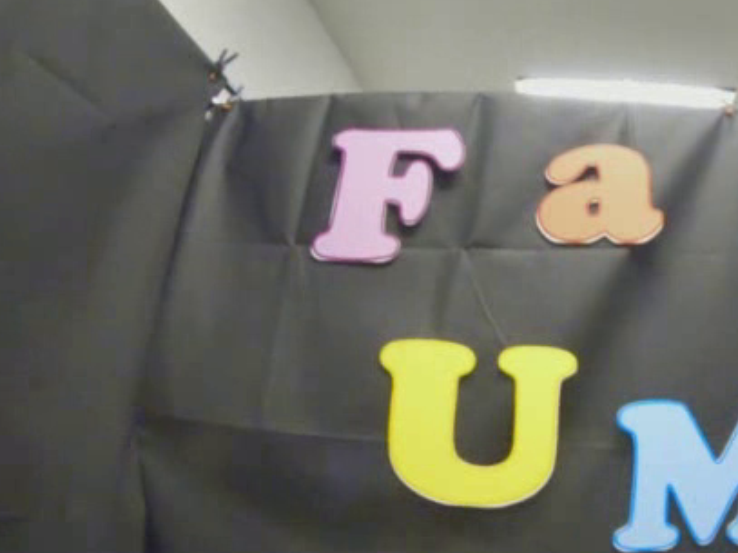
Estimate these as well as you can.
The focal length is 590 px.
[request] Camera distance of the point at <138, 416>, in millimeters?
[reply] 1151 millimetres
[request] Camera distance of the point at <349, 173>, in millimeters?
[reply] 1303 millimetres
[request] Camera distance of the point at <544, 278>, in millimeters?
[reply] 1071 millimetres
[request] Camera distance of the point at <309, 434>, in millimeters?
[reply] 1082 millimetres
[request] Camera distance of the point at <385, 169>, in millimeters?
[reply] 1281 millimetres
